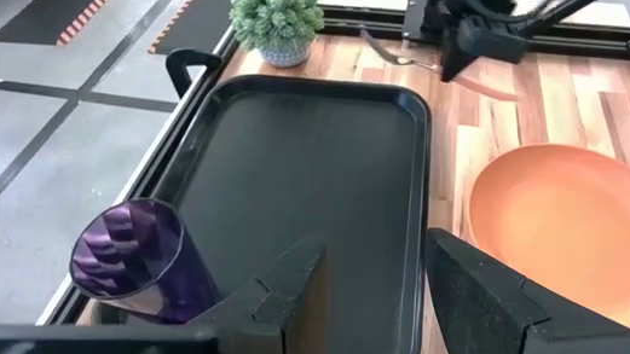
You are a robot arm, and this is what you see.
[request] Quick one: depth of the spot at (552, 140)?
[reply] 55.7 cm
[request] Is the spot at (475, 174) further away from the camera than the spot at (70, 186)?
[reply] No
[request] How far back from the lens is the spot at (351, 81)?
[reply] 64.5 cm
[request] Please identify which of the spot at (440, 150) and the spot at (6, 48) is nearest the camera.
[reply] The spot at (440, 150)
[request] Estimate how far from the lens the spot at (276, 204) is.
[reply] 53.6 cm
